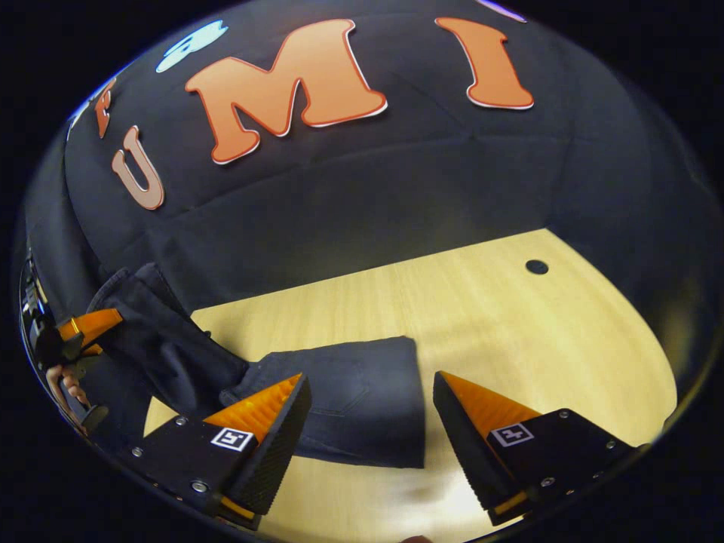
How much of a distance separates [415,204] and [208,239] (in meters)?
0.54

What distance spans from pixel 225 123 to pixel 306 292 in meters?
0.49

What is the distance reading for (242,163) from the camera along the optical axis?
40.4cm

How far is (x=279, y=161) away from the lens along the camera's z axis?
0.41 meters

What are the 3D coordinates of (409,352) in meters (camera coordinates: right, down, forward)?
(0.071, 0.139, 0.340)

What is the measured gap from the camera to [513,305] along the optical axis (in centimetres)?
38.0

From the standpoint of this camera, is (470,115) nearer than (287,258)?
Yes

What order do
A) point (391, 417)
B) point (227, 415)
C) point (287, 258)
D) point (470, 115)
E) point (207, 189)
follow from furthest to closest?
point (287, 258) > point (207, 189) > point (470, 115) > point (391, 417) > point (227, 415)

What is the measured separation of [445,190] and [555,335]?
1.255 ft

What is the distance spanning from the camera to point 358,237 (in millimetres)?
541

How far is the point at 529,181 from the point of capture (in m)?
0.42

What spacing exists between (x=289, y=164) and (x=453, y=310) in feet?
1.47

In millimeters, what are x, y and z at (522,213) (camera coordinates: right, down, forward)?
(397, -166, 489)

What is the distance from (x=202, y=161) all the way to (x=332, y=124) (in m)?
0.30

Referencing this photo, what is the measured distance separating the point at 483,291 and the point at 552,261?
21.0 centimetres

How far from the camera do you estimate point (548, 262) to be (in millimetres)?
426

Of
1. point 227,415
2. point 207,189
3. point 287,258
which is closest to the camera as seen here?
point 227,415

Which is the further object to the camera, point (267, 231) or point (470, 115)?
point (267, 231)

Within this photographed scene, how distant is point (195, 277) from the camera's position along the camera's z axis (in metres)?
0.65

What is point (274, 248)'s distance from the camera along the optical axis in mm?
565

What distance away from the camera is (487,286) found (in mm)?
437

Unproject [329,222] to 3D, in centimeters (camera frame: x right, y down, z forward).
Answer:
(-7.0, -12.2, 51.4)
